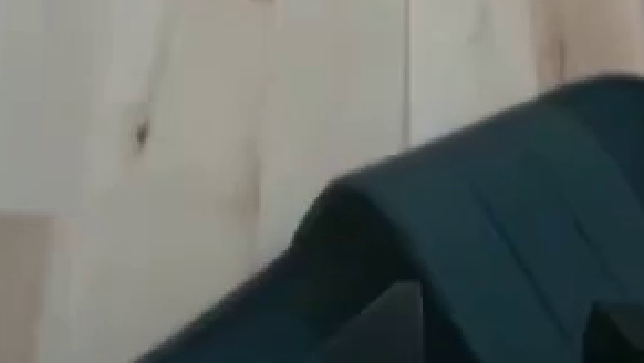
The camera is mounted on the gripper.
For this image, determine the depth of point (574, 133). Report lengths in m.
Roughly 0.170m from the viewpoint.
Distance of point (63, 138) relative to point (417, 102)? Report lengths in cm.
Looks like 10.2cm.
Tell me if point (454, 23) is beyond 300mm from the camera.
nope
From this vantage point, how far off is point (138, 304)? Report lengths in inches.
Looks like 7.7in.
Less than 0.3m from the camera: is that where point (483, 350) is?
yep
